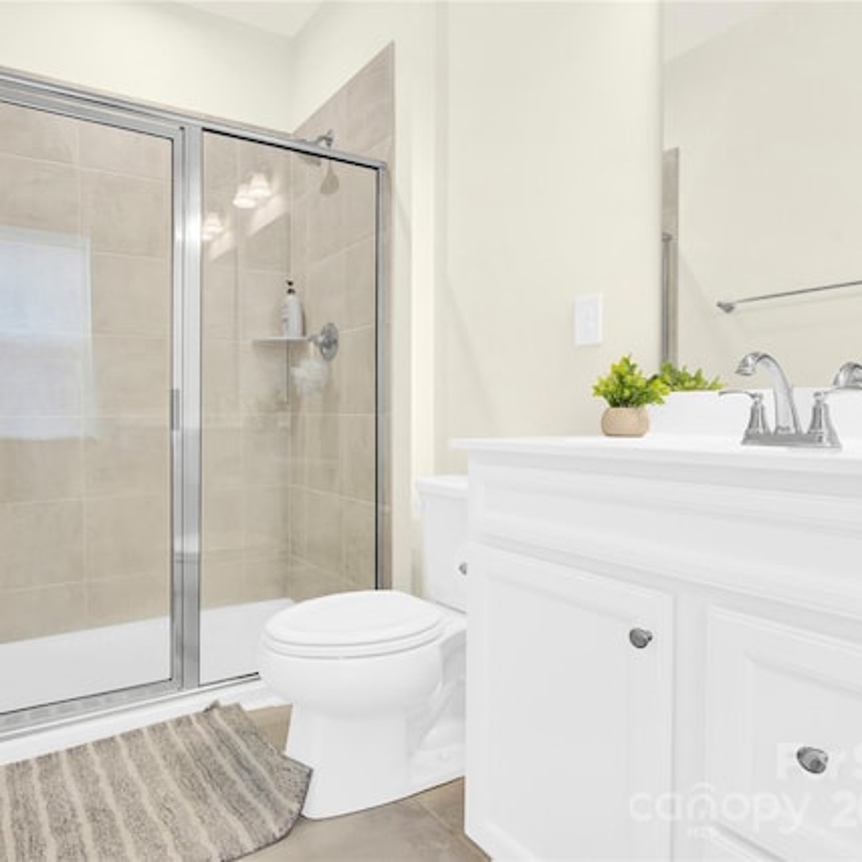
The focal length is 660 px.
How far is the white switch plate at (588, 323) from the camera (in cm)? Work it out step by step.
Opposite edges: (588, 293), (588, 346)
Actual size: about 13.7 cm
Size in pixels = 346 - 293 = 53 px
Distance from the camera = focal length * actual size / size in pixels = 660 * 13.7 / 53 = 170.6 cm
